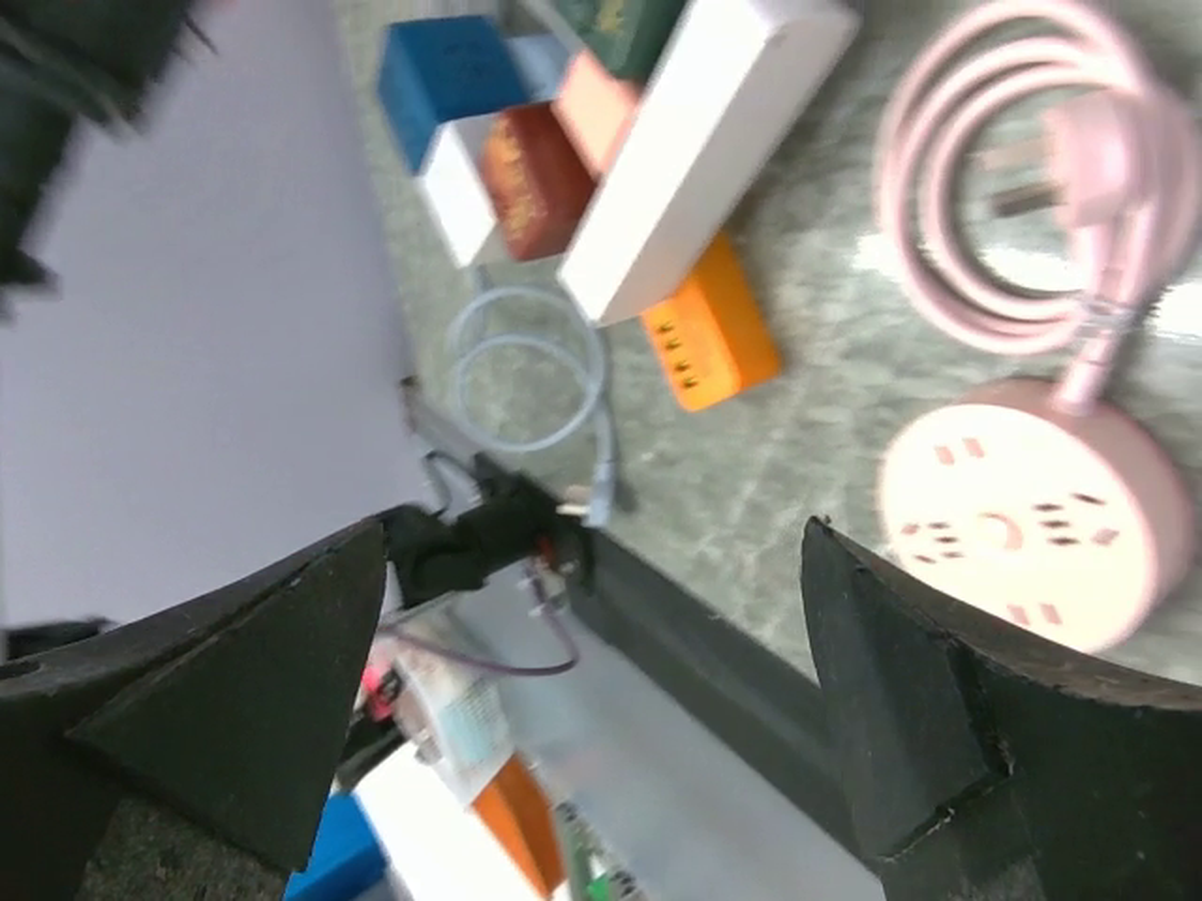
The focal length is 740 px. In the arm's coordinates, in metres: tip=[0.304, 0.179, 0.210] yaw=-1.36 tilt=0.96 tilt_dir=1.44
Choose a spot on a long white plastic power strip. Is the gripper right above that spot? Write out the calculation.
Long white plastic power strip: at (744, 64)
Where the gripper would land: (1067, 308)
Gap right in the picture: about -0.093 m
Gap up in the picture: about 0.068 m
Picture right, in the arm's axes = (cos(yaw), sin(yaw)) = (cos(-1.36), sin(-1.36)) = (0.209, -0.978)
Picture up, in the arm's axes = (-sin(yaw), cos(yaw)) = (0.978, 0.209)
Move = gap right * picture right + gap up * picture up = -0.093 * (0.209, -0.978) + 0.068 * (0.978, 0.209) = (0.047, 0.105) m
New position = tip + move = (0.304, 0.179) + (0.047, 0.105) = (0.351, 0.284) m
Distance to move = sqrt(0.047^2 + 0.105^2) = 0.115 m
Lined up (within 0.02 m)? 0.115 >= 0.02, so no
